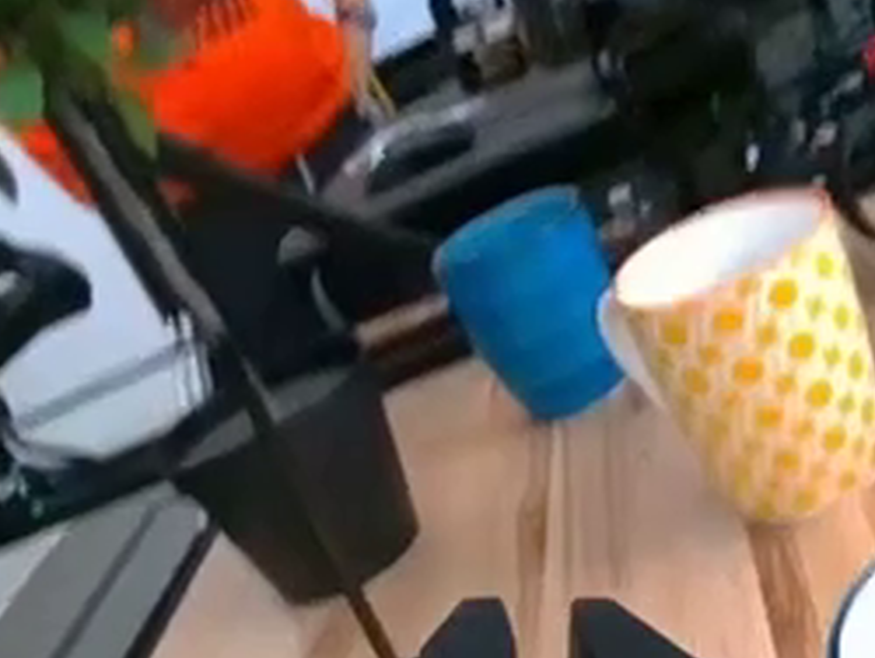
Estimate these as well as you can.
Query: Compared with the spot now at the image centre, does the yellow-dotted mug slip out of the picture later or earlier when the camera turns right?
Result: later
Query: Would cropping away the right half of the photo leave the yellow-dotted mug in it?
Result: no
